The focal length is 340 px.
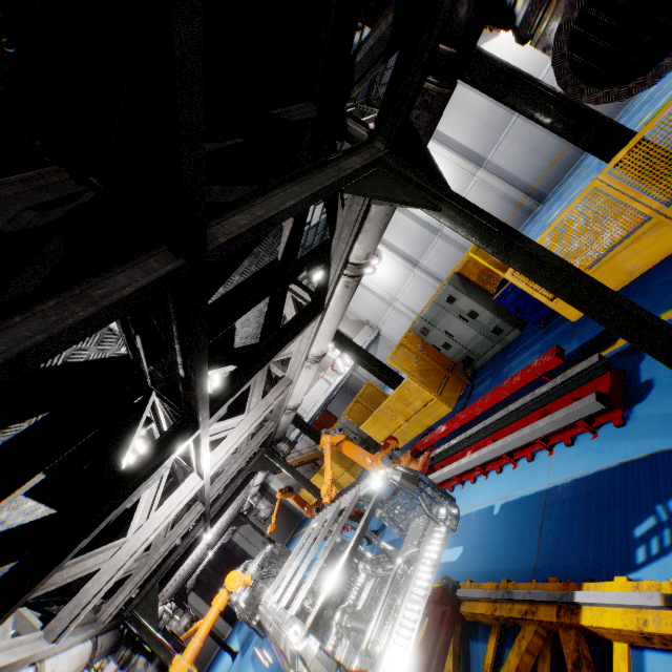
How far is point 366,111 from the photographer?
14.8 meters

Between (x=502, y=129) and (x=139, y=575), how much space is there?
2324cm

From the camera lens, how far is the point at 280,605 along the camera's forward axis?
11.1ft

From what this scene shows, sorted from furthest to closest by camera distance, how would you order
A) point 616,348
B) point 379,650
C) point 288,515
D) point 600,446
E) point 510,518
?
point 288,515 → point 616,348 → point 510,518 → point 600,446 → point 379,650

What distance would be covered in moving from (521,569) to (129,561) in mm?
4319

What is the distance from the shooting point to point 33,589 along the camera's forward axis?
213 cm

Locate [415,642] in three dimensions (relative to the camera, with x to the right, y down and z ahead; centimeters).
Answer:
(94, 364, 399)

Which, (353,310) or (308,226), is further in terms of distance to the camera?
(353,310)

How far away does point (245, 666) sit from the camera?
11289 millimetres

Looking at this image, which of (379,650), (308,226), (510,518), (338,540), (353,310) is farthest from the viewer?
(353,310)

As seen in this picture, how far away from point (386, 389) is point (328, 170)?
30726 mm

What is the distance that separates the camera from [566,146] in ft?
56.6

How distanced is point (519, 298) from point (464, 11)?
5.98 meters

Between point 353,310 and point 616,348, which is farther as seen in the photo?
point 353,310

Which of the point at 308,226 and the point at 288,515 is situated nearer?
the point at 308,226

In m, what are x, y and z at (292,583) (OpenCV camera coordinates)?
(-0.46, 2.59, 3.52)

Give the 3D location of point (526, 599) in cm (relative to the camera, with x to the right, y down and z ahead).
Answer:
(164, 227, 289)

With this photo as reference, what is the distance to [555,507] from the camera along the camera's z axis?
3.65 m

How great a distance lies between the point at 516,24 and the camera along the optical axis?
2.06 m

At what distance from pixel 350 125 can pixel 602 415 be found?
401cm

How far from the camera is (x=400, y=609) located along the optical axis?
2.77 metres

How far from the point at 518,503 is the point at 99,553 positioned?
16.5 feet

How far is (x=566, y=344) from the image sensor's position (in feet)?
19.2
